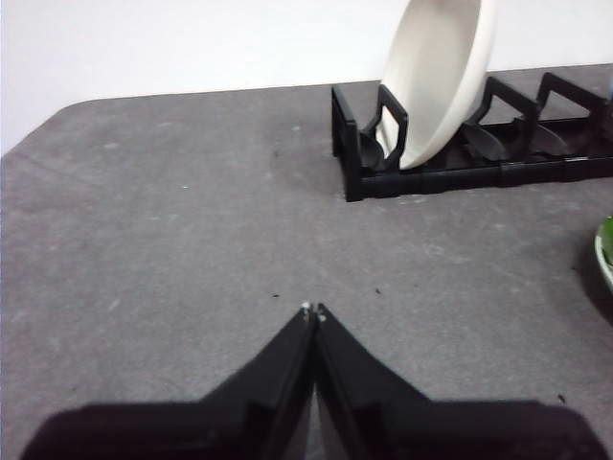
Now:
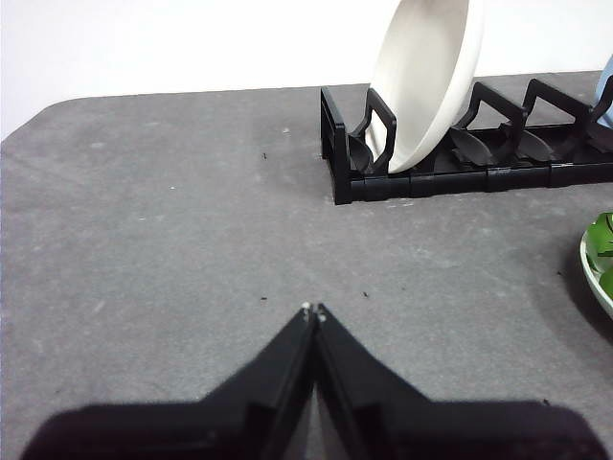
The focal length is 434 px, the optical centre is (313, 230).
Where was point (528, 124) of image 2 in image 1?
[542, 118]
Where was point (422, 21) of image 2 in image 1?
[433, 16]
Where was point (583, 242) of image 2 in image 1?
[598, 237]
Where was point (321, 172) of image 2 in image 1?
[332, 169]
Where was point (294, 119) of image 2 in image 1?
[305, 117]
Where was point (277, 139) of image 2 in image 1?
[288, 137]
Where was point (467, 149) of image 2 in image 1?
[480, 144]
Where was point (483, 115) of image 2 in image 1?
[496, 110]
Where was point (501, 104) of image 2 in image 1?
[514, 99]
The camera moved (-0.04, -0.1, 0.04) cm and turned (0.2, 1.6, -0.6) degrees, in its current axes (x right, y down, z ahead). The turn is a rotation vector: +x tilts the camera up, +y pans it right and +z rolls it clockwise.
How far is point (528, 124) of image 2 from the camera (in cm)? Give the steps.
Same point in image 1: (542, 118)
Lens distortion: small
With the camera's turn undone = (542, 118) rotated by (-0.2, -1.6, 0.6) degrees = (528, 123)
Disparity in y = 123 - 124 = -1 px, too small to triangulate
Depth by eye ≈ 57.7 cm
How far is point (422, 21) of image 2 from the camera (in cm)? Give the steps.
Same point in image 1: (433, 16)
Lens distortion: small
With the camera's turn undone = (433, 16) rotated by (-0.2, -1.6, 0.6) degrees = (422, 21)
Disparity in x = 422 - 422 = 0 px, too small to triangulate
Depth by eye ≈ 43.7 cm
